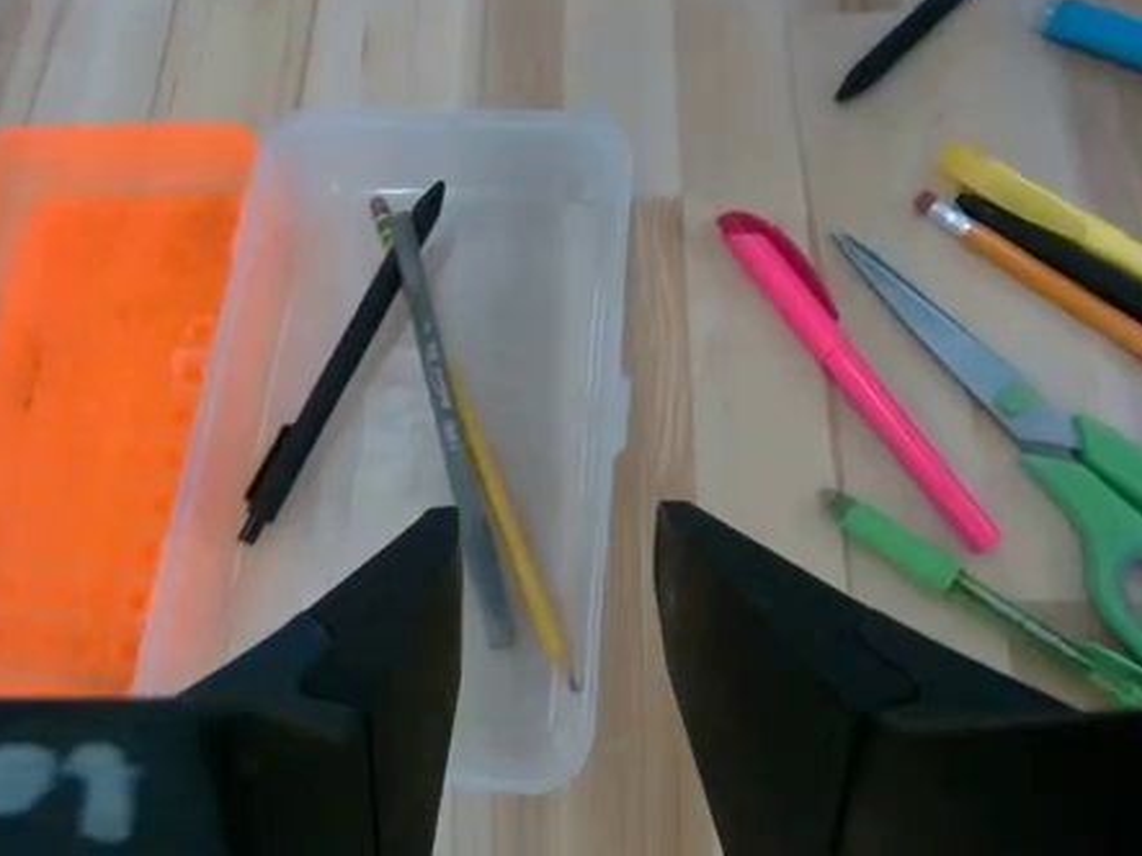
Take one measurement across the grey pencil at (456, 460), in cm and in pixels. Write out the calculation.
Real size: about 16.6 cm
Edge pixels: (388, 204), (505, 645)
Apparent size = sqrt((505 - 388)^2 + (645 - 204)^2) = 456 px
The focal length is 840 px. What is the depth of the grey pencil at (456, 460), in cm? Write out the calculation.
Distance = focal length * real size / apparent size = 840 * 16.6 / 456 = 30.6 cm
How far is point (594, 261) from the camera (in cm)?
30.3
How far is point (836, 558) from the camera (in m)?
0.258
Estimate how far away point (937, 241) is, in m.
0.288
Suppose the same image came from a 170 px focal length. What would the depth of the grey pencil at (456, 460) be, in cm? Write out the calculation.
Distance = focal length * real size / apparent size = 170 * 16.6 / 456 = 6.2 cm
